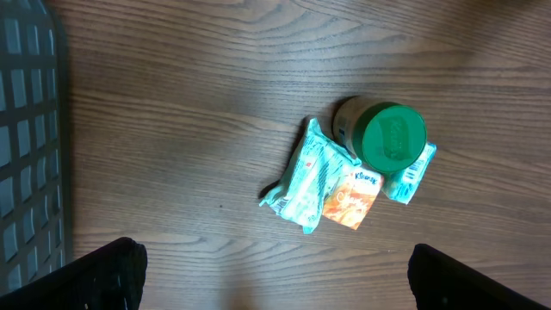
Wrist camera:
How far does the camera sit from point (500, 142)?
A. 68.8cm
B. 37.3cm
B. 37.3cm
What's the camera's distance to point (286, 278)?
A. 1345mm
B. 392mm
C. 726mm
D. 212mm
B. 392mm
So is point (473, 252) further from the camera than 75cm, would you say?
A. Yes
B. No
B. No
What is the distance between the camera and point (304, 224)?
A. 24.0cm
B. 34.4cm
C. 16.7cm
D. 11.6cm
B. 34.4cm
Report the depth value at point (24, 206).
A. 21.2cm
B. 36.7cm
A. 21.2cm
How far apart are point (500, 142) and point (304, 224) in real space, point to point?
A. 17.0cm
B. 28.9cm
B. 28.9cm
